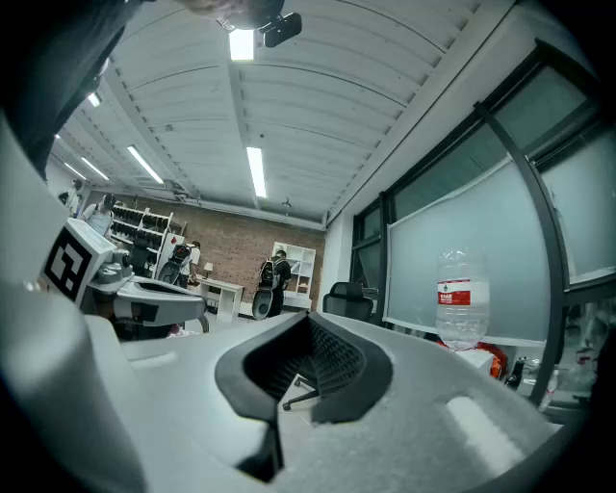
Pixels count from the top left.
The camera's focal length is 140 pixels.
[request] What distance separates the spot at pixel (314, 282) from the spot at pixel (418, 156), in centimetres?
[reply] 310.1 cm
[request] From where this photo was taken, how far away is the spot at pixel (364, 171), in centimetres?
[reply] 195.3 cm
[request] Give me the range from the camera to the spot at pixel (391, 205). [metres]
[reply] 1.930 m
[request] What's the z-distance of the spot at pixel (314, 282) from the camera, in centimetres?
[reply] 342.2 cm
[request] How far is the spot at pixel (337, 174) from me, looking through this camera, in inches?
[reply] 87.5 in
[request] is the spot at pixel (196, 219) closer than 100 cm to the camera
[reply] no
